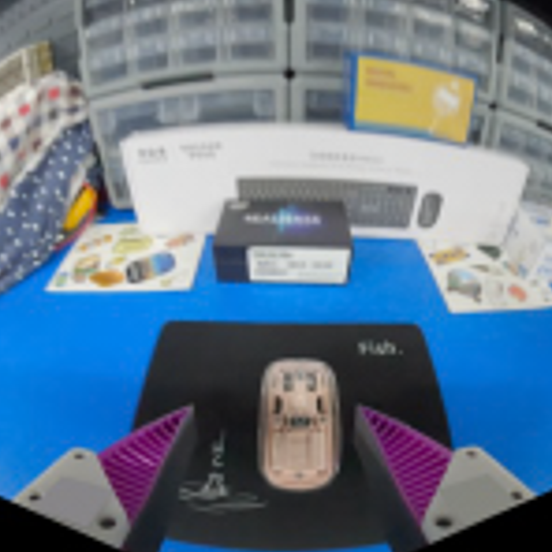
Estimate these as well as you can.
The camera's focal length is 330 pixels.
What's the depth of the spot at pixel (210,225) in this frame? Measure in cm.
42.7 centimeters

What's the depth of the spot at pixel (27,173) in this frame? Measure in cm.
34.1 centimeters

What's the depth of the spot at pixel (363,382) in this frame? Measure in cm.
26.4 centimeters

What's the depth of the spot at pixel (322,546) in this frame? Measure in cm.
16.0 centimeters

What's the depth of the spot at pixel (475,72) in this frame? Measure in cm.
31.0 centimeters

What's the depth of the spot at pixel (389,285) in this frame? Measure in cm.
35.8 centimeters

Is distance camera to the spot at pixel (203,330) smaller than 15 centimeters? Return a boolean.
false

